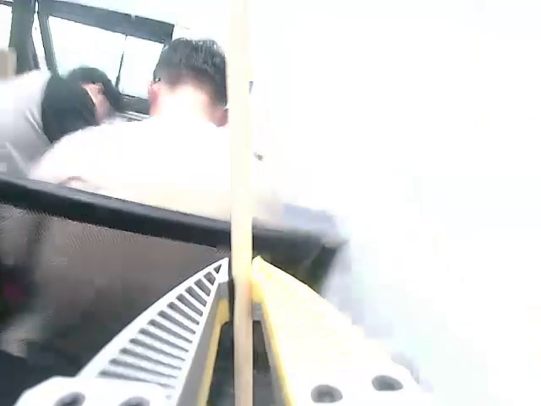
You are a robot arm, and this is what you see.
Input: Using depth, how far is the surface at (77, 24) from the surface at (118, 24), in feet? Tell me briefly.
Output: About 1.0ft apart.
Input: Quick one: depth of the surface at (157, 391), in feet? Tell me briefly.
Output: Its depth is about 0.2ft.
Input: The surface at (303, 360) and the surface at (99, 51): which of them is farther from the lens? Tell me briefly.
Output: That would be the surface at (99, 51).
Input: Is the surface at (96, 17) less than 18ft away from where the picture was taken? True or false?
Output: True
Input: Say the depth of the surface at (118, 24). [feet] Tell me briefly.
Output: 9.1ft, roughly.
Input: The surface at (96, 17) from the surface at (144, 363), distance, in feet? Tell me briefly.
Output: Close to 10.6ft.
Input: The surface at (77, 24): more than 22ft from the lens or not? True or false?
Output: False
